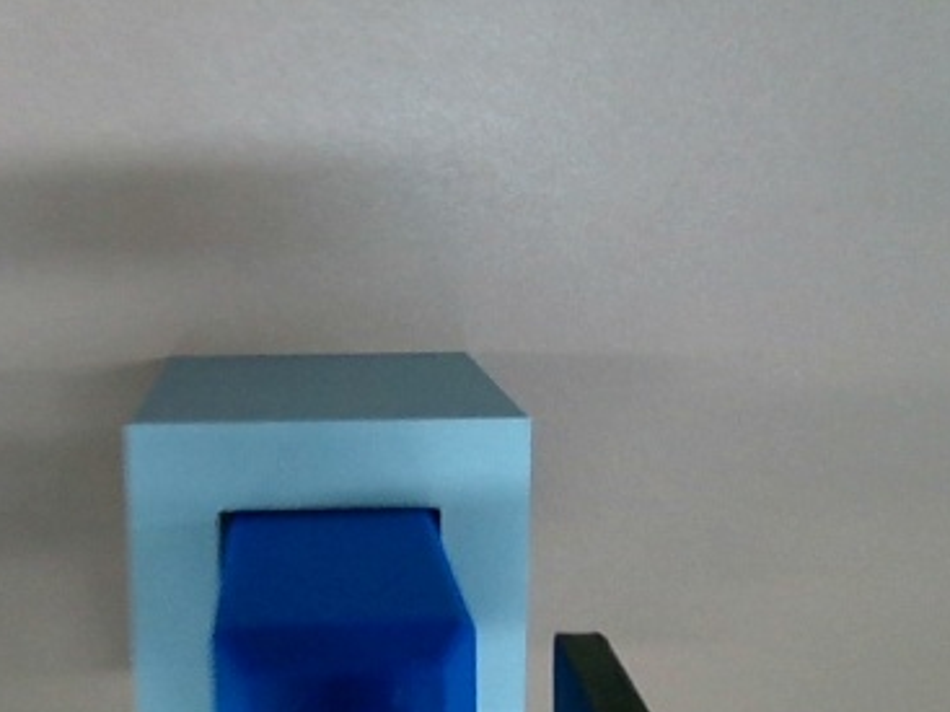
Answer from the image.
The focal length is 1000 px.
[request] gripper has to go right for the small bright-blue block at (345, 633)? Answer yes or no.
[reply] yes
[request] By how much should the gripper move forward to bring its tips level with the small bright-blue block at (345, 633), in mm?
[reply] 17
